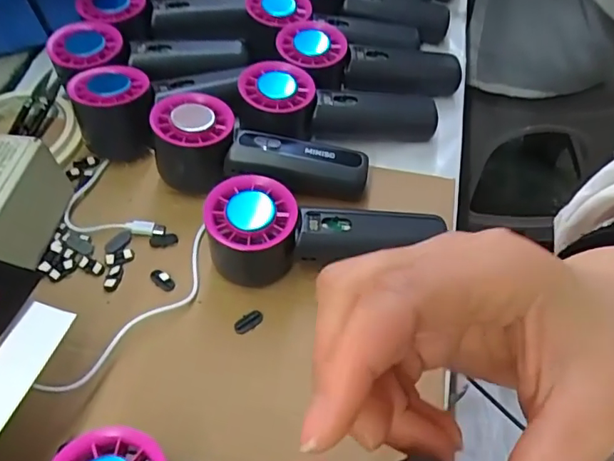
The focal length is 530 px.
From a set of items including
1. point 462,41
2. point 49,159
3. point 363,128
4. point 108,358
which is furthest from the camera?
point 462,41

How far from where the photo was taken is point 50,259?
1.215 feet

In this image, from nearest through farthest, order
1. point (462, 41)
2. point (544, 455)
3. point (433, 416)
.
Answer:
point (544, 455)
point (433, 416)
point (462, 41)

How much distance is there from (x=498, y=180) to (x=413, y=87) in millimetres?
1080

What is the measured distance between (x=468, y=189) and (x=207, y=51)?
28.21 inches

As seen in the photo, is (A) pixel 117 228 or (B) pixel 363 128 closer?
(A) pixel 117 228

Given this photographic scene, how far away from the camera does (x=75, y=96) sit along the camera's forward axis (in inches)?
15.33

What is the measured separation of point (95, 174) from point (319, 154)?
0.176 meters

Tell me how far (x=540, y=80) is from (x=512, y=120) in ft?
0.403

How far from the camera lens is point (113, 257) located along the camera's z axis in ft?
1.222

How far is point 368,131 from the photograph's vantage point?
0.424 meters

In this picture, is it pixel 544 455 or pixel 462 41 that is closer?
pixel 544 455

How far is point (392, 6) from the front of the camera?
1.646 ft

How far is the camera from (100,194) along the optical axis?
1.364 ft

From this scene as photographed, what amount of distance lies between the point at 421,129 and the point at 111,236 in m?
0.250

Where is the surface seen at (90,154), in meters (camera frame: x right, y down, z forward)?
(-0.168, -0.059, 0.419)

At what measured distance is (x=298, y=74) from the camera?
16.33 inches

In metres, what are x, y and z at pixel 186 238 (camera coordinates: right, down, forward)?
(-0.086, 0.006, 0.385)

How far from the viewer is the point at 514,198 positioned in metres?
1.442

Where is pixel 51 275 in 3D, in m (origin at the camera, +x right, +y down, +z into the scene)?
(-0.172, 0.030, 0.364)

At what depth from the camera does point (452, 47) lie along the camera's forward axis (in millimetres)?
507

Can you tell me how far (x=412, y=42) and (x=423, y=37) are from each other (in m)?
0.024

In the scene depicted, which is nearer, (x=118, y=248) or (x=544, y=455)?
(x=544, y=455)
